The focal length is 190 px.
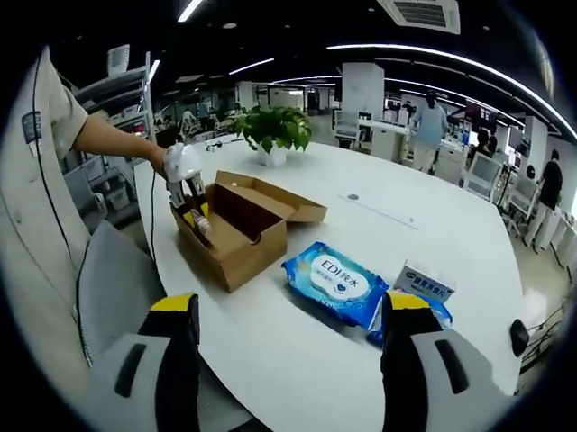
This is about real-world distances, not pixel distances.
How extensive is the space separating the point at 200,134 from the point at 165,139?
312.0 cm

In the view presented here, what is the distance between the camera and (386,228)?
1.549 feet

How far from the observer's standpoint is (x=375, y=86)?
167.02 inches

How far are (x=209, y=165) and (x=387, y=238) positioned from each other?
0.94 m

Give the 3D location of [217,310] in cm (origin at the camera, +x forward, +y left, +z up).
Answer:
(28.8, 12.7, -17.5)

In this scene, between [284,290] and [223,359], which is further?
[284,290]

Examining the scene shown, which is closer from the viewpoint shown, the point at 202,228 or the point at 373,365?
the point at 373,365

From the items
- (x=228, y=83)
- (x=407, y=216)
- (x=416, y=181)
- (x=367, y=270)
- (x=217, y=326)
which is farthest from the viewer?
(x=228, y=83)

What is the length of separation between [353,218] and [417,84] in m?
6.39

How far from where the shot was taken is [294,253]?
0.41 m

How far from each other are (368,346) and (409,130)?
3.10 m

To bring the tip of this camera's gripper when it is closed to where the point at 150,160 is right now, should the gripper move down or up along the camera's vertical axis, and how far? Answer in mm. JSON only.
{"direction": "up", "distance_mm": 173}

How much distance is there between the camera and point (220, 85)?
16.636ft

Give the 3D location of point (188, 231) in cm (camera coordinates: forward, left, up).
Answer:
(36.9, 21.7, -4.1)

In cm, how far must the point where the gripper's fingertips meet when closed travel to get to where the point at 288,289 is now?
22.2

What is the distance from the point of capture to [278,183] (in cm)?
72.5

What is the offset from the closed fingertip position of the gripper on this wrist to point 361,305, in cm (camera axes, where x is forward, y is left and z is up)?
(12.7, -10.1, -8.9)

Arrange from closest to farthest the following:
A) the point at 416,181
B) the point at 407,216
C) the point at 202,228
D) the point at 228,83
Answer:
1. the point at 202,228
2. the point at 407,216
3. the point at 416,181
4. the point at 228,83

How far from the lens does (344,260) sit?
337 mm

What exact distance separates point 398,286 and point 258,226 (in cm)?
32.9

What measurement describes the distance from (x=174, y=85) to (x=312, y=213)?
683.2cm

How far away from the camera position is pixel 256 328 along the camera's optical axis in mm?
265

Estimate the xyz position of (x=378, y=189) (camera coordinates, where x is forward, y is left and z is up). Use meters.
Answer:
(0.666, -0.337, 0.089)

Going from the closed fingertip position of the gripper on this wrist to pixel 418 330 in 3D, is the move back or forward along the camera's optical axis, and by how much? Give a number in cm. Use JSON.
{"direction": "back", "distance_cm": 7.0}

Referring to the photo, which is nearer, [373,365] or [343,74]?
[373,365]

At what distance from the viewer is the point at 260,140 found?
794mm

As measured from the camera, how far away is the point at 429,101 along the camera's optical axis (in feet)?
5.50
